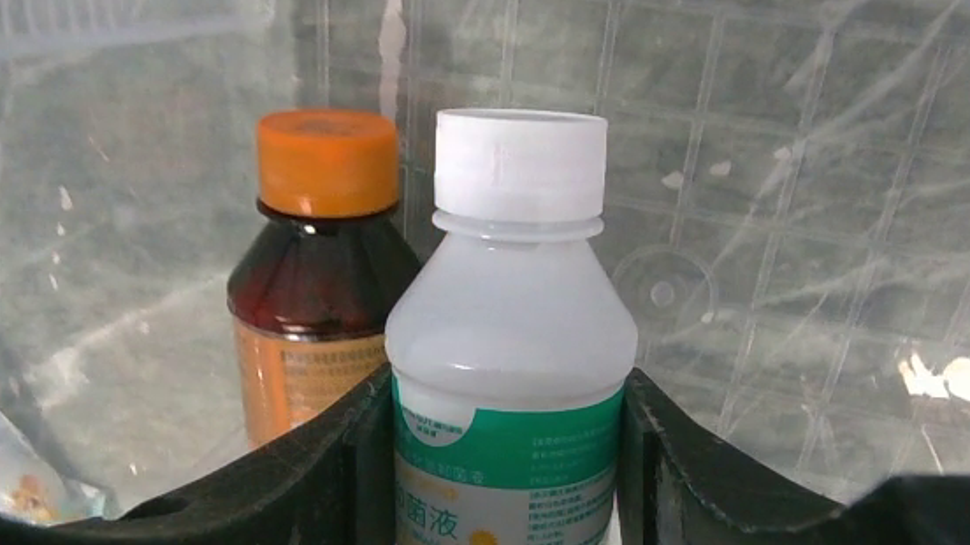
If the robot picked up the amber bottle @ (327,268), it would carry it to the white bottle @ (512,341) by moving it to the right in the frame.
In image terms, the vertical direction the orange cap @ (327,159) must move to reach the amber bottle @ (327,268) is down.
Moving the orange cap @ (327,159) over to the white bottle @ (512,341) requires a horizontal shift in the frame to the right.
